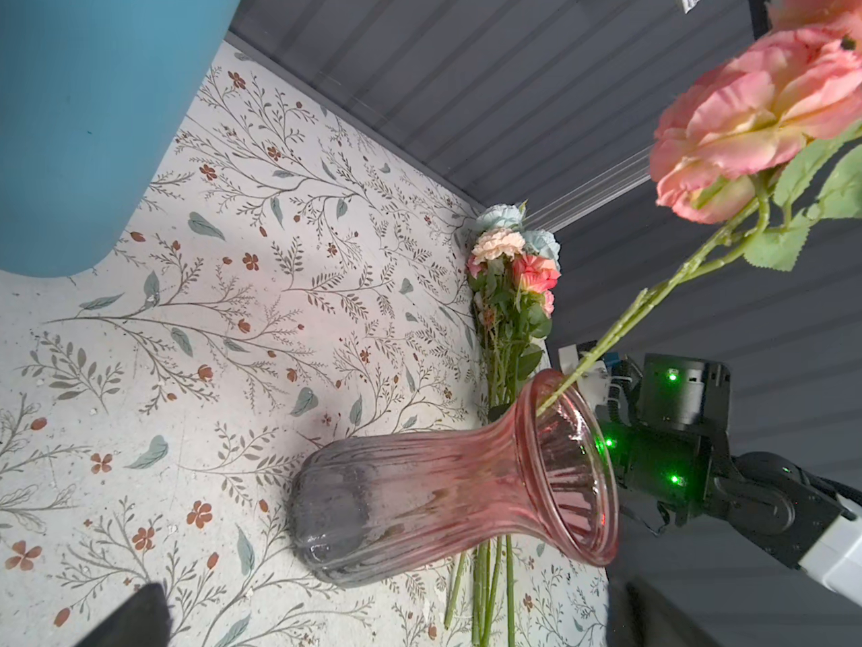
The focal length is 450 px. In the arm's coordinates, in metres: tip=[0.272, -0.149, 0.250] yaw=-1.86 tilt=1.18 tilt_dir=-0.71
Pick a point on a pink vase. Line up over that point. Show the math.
Pink vase: pixel (402, 499)
Where the gripper would land: (70, 630)
Gap right in the image ≈ 0.132 m
Gap up in the image ≈ 0.063 m
Image right, in the arm's axes = (cos(yaw), sin(yaw)) = (cos(-1.86), sin(-1.86)) = (-0.285, -0.958)
Image up, in the arm's axes = (-sin(yaw), cos(yaw)) = (0.958, -0.285)
Move = gap right × image right + gap up × image up = 0.132 × (-0.285, -0.958) + 0.063 × (0.958, -0.285) = (0.023, -0.144) m
Goal = tip + move = (0.272, -0.149) + (0.023, -0.144) = (0.295, -0.293) m
Length of the move = √(0.023² + (-0.144)²) = 0.146 m
Lined up before moving (within 0.02 m)? 0.146 ≥ 0.02, so no
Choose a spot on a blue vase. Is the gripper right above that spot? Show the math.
Blue vase: pixel (83, 30)
Where the gripper would land: (70, 630)
Gap right in the image ≈ -0.092 m, after correcting for the viewing angle (in raw pixels, the point is right of the landing spot)
Gap up in the image ≈ 0.165 m
Image right, in the arm's axes = (cos(yaw), sin(yaw)) = (cos(-1.86), sin(-1.86)) = (-0.285, -0.958)
Image up, in the arm's axes = (-sin(yaw), cos(yaw)) = (0.958, -0.285)
Move = gap right × image right + gap up × image up = -0.092 × (-0.285, -0.958) + 0.165 × (0.958, -0.285) = (0.184, 0.041) m
Goal = tip + move = (0.272, -0.149) + (0.184, 0.041) = (0.456, -0.108) m
Length of the move = √(0.184² + 0.041²) = 0.189 m
Lined up (within 0.02 m)? 0.189 ≥ 0.02, so no
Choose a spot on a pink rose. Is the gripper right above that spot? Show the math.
Pink rose: pixel (797, 89)
Where the gripper would land: (70, 630)
Gap right in the image ≈ 0.090 m
Gap up in the image ≈ 0.146 m
Image right, in the arm's axes = (cos(yaw), sin(yaw)) = (cos(-1.86), sin(-1.86)) = (-0.285, -0.958)
Image up, in the arm's axes = (-sin(yaw), cos(yaw)) = (0.958, -0.285)
Move = gap right × image right + gap up × image up = 0.090 × (-0.285, -0.958) + 0.146 × (0.958, -0.285) = (0.114, -0.128) m
Goal = tip + move = (0.272, -0.149) + (0.114, -0.128) = (0.386, -0.277) m
Length of the move = √(0.114² + (-0.128)²) = 0.171 m
Lined up (within 0.02 m)? 0.171 ≥ 0.02, so no
